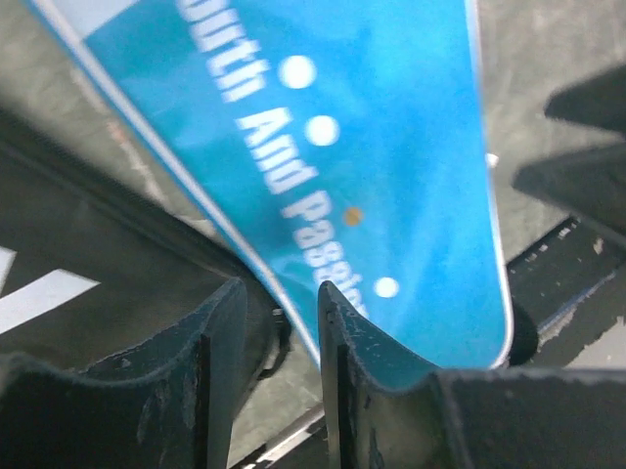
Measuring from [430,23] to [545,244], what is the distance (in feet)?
0.648

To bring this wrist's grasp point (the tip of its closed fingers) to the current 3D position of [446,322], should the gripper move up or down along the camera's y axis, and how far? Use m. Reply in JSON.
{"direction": "down", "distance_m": 0.026}

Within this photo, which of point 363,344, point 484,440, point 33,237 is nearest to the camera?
point 484,440

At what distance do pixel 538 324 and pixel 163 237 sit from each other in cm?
27.7

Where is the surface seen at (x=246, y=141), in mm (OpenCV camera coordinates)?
(-25, -35, 159)

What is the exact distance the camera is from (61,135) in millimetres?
162

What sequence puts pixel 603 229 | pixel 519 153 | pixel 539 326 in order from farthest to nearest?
pixel 539 326 > pixel 519 153 > pixel 603 229

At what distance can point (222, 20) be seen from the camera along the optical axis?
0.148m

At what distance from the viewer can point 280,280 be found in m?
0.185

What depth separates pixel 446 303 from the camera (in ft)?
0.685

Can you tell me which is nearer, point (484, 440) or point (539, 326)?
point (484, 440)

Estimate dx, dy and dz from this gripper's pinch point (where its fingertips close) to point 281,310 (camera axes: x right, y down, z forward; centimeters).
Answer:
(-0.4, 1.8, 5.5)

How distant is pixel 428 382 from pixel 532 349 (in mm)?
313

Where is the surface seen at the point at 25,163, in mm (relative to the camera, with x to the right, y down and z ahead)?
(-103, -25, 146)

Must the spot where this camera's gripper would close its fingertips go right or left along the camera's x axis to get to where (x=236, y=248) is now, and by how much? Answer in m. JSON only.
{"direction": "left", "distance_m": 0.021}

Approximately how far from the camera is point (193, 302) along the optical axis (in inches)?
7.14

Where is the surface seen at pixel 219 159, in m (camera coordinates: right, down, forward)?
(-0.036, -0.029, 0.160)

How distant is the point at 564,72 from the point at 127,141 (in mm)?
255

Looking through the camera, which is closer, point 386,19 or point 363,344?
point 363,344

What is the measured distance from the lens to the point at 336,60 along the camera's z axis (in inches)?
6.31

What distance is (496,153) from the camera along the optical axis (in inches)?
10.09

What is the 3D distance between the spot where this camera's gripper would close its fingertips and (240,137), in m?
0.058

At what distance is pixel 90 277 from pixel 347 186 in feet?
0.353

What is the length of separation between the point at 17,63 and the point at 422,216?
171 millimetres

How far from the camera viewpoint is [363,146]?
0.565 feet

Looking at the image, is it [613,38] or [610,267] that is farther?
[610,267]

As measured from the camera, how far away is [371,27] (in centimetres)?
16.0
